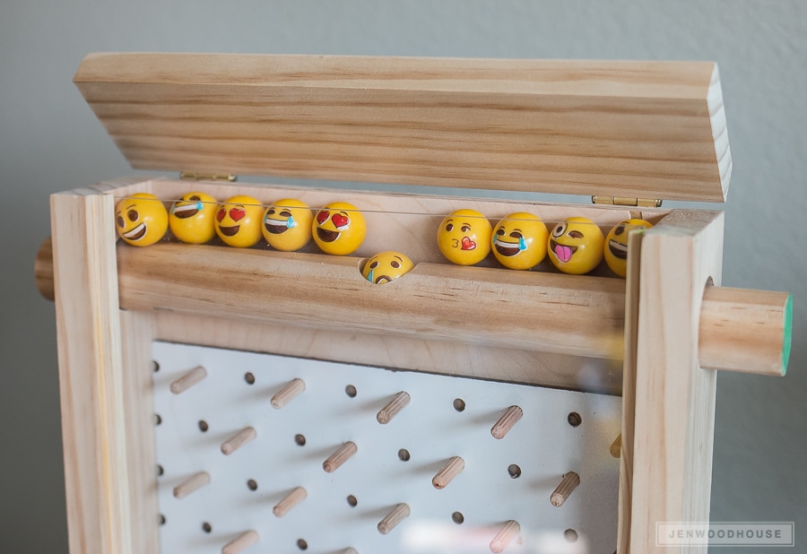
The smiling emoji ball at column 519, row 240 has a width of 1 in.
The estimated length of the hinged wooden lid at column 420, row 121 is 11 in.
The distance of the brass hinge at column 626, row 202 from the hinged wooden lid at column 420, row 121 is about 4 in.
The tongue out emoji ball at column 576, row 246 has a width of 1 in.
